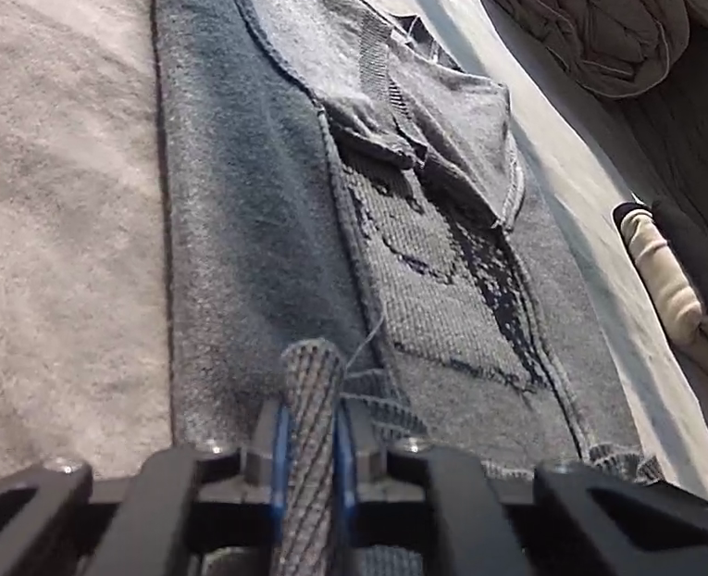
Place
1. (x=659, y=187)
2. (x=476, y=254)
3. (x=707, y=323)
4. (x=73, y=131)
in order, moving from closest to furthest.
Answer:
(x=73, y=131), (x=476, y=254), (x=707, y=323), (x=659, y=187)

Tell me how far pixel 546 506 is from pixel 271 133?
184mm

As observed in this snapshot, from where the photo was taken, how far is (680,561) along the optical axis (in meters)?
0.07

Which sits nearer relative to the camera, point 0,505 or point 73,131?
point 0,505

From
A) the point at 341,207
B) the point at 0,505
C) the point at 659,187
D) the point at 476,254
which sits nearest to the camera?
the point at 0,505

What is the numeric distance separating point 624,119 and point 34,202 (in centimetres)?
121.4

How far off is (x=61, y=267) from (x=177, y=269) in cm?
3.4

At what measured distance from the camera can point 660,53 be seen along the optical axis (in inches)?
43.87

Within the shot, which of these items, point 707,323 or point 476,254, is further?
point 707,323

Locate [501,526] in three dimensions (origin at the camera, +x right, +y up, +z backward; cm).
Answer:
(1.9, -3.0, -8.1)

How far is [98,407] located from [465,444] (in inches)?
5.52

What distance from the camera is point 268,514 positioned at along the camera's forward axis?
10.0cm

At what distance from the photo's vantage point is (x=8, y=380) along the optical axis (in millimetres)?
132

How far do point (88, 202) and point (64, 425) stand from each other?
68mm

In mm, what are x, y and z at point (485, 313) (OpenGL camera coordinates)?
(60, -12, -310)

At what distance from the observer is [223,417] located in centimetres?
16.0

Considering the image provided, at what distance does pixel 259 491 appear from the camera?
0.10 m

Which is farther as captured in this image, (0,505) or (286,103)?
(286,103)

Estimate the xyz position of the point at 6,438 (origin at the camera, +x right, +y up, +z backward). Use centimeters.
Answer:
(-6.9, -3.1, -12.5)

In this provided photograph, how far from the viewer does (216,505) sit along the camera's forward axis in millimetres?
96

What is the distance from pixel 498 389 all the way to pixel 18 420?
0.20 m

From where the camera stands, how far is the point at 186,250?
187 mm

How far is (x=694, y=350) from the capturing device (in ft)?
1.95
